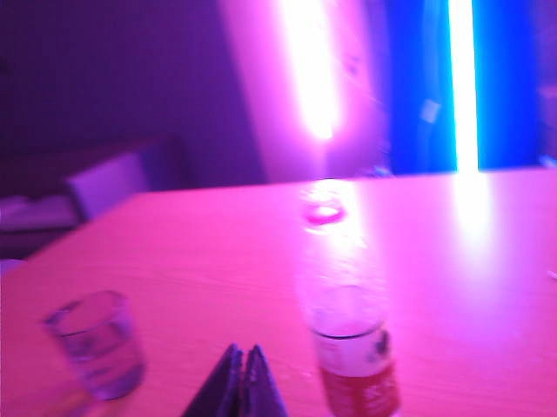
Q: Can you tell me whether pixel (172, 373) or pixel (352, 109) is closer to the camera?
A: pixel (172, 373)
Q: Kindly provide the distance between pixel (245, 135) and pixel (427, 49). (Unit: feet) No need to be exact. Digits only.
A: 4
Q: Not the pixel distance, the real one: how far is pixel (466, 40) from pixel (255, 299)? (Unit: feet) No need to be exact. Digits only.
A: 4
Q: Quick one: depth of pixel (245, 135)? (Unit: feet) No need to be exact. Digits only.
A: 8
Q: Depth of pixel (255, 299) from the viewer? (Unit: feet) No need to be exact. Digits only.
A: 2
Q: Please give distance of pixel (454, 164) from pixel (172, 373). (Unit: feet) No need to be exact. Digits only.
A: 4
